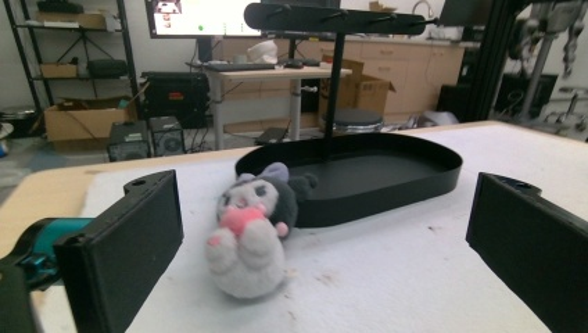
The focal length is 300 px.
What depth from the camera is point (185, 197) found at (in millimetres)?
318

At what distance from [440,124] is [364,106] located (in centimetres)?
62.5

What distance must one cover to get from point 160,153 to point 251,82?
1.093 metres

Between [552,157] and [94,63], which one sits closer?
[552,157]

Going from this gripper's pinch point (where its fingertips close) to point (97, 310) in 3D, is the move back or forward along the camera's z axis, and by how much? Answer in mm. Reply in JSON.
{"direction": "back", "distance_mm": 57}

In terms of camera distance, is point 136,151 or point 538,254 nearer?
point 538,254

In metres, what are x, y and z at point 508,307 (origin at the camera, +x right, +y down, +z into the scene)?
(0.143, 0.095, 0.198)

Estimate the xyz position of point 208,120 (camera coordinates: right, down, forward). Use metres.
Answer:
(-0.777, -0.414, 2.766)

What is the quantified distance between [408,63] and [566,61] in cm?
202.6

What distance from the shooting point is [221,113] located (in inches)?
71.67

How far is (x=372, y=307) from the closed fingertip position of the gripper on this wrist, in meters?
0.126

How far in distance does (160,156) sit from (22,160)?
109.5 centimetres

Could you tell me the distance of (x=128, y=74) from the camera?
8.218ft

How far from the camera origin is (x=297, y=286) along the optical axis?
208 millimetres

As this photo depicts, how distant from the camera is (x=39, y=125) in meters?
2.307

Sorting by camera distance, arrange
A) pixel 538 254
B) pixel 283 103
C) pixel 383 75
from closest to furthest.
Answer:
pixel 538 254 → pixel 283 103 → pixel 383 75

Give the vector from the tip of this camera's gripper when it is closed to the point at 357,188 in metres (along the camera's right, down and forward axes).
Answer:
(0.064, 0.020, 0.240)

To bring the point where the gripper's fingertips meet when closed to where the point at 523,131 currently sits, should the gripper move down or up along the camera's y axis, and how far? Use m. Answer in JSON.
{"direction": "up", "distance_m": 0.080}

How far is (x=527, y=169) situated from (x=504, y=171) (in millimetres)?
44

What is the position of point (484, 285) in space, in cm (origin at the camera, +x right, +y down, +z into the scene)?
(13.9, 8.7, 21.6)

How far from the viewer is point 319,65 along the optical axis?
6.092 feet

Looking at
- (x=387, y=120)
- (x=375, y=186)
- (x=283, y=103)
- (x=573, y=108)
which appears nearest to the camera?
(x=375, y=186)

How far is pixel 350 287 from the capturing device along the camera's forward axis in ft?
0.684

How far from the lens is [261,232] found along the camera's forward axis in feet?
0.582

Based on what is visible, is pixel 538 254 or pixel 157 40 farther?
pixel 157 40

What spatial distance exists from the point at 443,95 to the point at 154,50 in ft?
9.634

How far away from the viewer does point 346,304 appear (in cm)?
19.5
